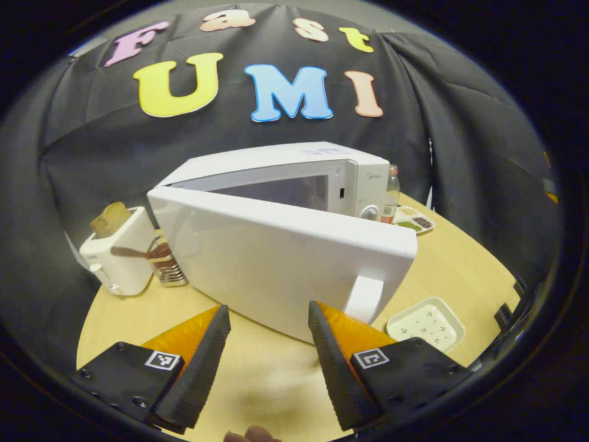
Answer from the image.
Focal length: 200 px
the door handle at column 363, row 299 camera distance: 13 cm
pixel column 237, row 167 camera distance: 32 cm
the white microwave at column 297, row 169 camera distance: 32 cm
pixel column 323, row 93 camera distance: 70 cm
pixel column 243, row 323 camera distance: 32 cm
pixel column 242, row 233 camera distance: 19 cm
